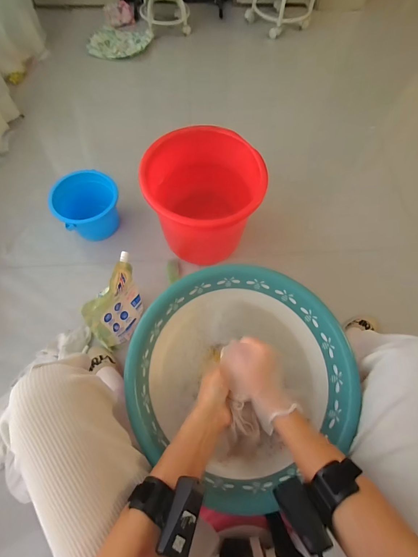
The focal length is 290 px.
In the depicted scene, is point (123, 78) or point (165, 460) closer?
point (165, 460)

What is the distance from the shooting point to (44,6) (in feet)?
5.396

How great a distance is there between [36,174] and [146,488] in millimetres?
1471

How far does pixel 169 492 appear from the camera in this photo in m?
0.334

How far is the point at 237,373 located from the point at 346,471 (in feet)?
0.575

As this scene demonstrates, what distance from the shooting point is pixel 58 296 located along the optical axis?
106.3 cm

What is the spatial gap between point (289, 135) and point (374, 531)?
1.945 meters

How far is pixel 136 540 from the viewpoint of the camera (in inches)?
11.84

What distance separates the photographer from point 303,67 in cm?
176.3

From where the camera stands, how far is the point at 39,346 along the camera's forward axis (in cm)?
97.9

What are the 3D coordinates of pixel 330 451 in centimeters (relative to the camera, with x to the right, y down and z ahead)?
(14.9, 21.2, 35.2)

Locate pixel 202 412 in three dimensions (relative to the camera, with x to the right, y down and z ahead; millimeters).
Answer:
(-9, 187, 400)

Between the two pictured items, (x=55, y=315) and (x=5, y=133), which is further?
(x=5, y=133)

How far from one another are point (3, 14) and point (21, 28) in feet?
0.274

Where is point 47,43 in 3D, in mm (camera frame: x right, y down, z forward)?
(-840, -1217, 1502)

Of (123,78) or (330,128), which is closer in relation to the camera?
(123,78)

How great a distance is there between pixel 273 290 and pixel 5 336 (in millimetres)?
899

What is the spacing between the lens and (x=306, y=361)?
553 mm

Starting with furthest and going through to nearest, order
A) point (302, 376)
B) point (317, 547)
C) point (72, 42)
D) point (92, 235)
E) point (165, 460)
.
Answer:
1. point (72, 42)
2. point (92, 235)
3. point (302, 376)
4. point (165, 460)
5. point (317, 547)

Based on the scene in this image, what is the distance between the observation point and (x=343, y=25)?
1.708 meters

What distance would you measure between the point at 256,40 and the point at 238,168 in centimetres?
134.3

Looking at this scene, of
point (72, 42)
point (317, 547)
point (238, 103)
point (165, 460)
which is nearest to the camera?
point (317, 547)

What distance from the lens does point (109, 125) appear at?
5.671 feet
